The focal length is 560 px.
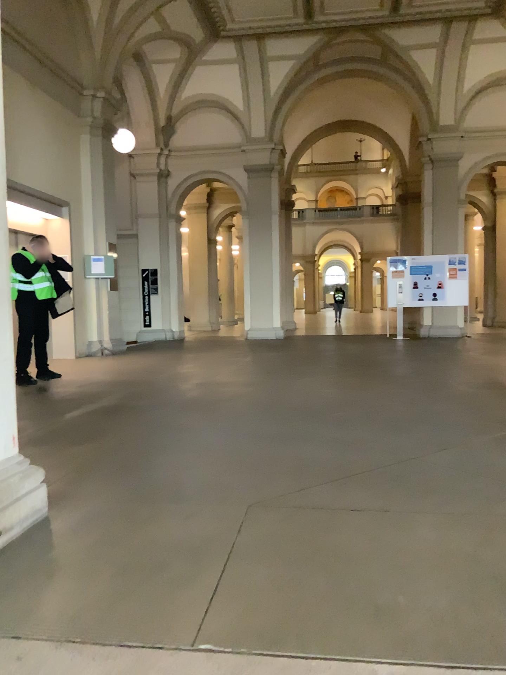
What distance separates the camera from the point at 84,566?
1861 mm

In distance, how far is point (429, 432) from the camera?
3.66 meters

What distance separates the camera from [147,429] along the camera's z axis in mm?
3820

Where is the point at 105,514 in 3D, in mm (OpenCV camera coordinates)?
(-604, 759, 2311)

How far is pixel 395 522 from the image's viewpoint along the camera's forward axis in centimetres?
220

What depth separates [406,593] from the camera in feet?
5.48

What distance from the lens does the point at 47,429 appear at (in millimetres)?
3785

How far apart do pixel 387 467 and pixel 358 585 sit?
128 centimetres

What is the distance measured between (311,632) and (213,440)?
209 centimetres

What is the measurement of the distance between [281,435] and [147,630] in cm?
221

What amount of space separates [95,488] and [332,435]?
5.30 feet

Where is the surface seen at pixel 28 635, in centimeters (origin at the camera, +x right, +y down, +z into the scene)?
(-59, 81, 149)

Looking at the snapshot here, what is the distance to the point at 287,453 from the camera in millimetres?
3219

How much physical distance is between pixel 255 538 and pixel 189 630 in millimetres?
599

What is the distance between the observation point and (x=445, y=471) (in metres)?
2.82

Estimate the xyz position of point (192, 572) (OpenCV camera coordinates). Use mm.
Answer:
(-193, 783, 1813)

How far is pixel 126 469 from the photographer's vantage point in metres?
2.93
